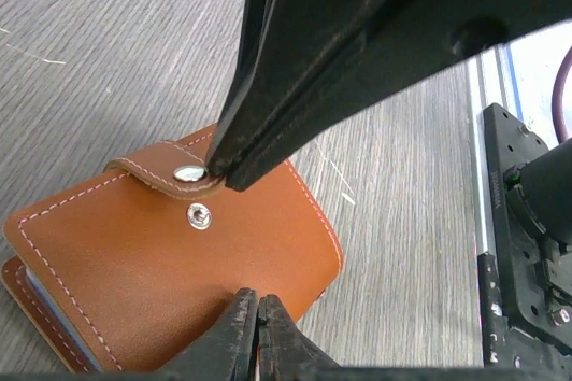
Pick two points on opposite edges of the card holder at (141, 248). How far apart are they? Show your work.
Actual span ≈ 10.7 cm
Opposite edges: (19, 303), (315, 201)
Apparent span = sqrt((315 - 19)^2 + (303 - 201)^2) = 313 px
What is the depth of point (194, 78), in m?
0.215
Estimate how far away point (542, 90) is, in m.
0.469
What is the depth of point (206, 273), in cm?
14.4
